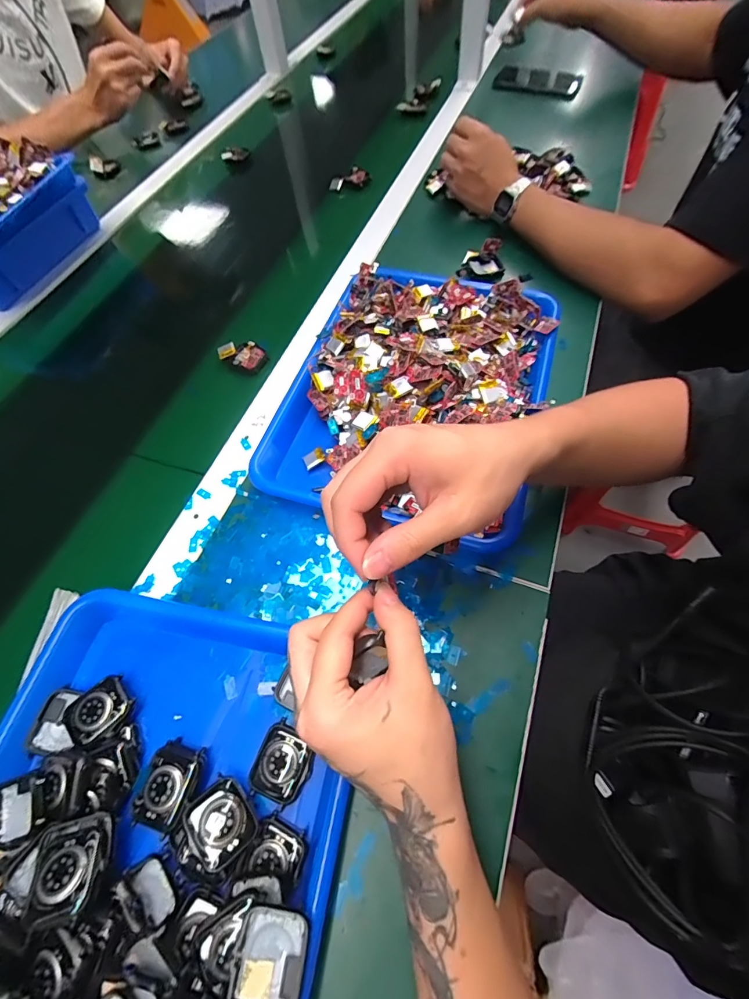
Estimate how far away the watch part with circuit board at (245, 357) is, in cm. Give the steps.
Edge pixels: (218, 357), (268, 357)
Actual size ≈ 6.0 cm
Size in the image = 268 - 218 = 50 px
Focal length ≈ 410 px
Depth = focal length * actual size / size in the image = 410 * 6.0 / 50 = 49.2 cm
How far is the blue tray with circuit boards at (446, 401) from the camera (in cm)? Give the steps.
Edge pixels: (258, 443), (523, 522)
Actual size ≈ 28.1 cm
Size in the image = sqrt((523 - 258)^2 + (522 - 443)^2) = 277 px
Depth = focal length * actual size / size in the image = 410 * 28.1 / 277 = 41.6 cm
